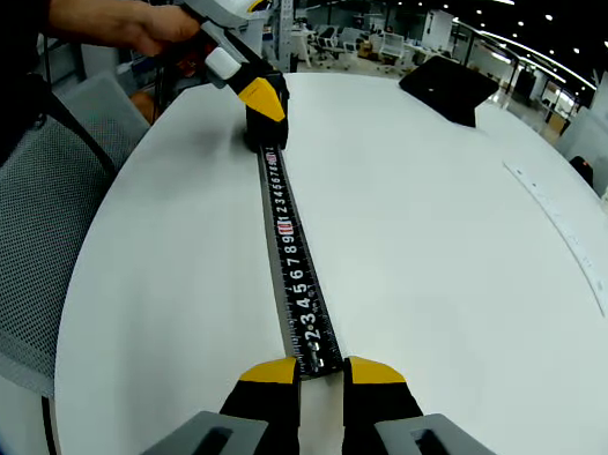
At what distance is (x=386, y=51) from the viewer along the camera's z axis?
3.39 metres

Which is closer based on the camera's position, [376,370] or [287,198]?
[376,370]

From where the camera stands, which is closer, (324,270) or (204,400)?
(204,400)

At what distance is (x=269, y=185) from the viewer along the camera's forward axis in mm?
210

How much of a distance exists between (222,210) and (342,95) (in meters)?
0.35

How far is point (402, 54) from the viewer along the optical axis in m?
3.27

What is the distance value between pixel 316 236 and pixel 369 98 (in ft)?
1.20

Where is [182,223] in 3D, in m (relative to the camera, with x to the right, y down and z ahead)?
(-0.106, -0.004, 0.194)

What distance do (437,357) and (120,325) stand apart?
21.9cm

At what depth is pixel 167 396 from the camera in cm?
10.4

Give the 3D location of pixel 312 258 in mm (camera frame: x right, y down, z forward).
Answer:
(6, 22, 174)

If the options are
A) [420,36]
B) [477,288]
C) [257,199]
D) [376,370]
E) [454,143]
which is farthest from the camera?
[420,36]

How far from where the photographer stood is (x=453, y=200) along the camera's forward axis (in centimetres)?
22.5

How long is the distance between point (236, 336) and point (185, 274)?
6.2 cm

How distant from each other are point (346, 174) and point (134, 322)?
0.749 ft

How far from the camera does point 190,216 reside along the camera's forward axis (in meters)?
0.20

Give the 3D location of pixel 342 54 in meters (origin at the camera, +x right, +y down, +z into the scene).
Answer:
(0.626, -3.121, 3.571)

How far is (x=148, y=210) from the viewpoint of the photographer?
0.671 feet

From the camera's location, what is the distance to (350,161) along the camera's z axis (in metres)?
0.26

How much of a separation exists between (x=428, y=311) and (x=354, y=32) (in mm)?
4934

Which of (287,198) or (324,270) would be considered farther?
(287,198)

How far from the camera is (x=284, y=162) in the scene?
253mm

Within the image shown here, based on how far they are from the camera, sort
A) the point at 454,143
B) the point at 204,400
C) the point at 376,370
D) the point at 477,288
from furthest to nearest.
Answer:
the point at 454,143 → the point at 477,288 → the point at 204,400 → the point at 376,370
